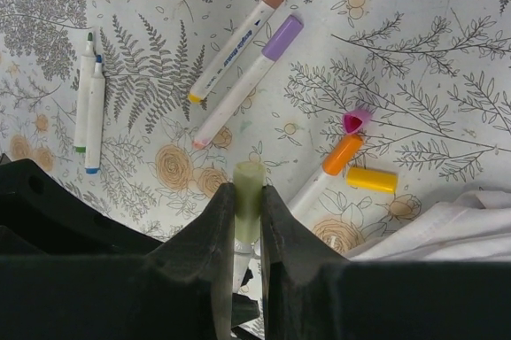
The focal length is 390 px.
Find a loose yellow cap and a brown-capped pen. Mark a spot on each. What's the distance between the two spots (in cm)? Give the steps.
Loose yellow cap: pixel (371, 180), depth ≈ 24.3 cm
Brown-capped pen: pixel (248, 28), depth ≈ 26.2 cm
Difference across the image ≈ 12.8 cm
Depth difference = 26.2 − 24.3 = 1.9 cm
Distance = √(difference across the image² + depth difference²) = √(12.8² + 1.9²) = 12.9 cm
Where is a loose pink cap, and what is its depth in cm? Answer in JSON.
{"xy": [356, 120], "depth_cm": 22.5}
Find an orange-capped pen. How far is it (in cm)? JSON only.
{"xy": [329, 167], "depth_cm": 25.3}
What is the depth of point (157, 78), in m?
0.319
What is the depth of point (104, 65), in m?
0.344
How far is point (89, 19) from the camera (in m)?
0.342
